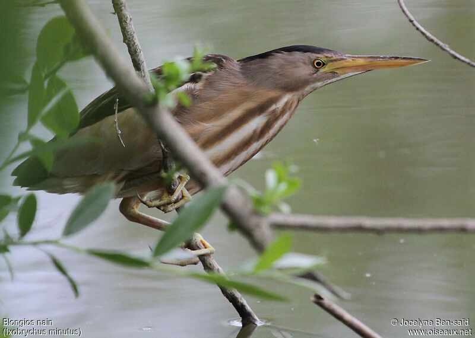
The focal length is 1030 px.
Query: What's the range from the camera to the little bittern at column 209, row 123 in cm? Round it.
Result: 51
Query: Is the distance from the camera to the surface at column 176, row 232 smaller than the distance from the camera to the surface at column 377, row 268?
Result: Yes
Query: How much extra depth does the surface at column 430, row 248 have over the surface at column 78, row 166 in cm? Round it.
Result: 14
Query: what's the real distance the little bittern at column 209, row 123 to the surface at column 377, row 268
I need it in cm. Round it.
Result: 17
Query: Q: distance between the surface at column 78, row 166 and the surface at column 430, row 248 in cm? Round it.
Result: 25
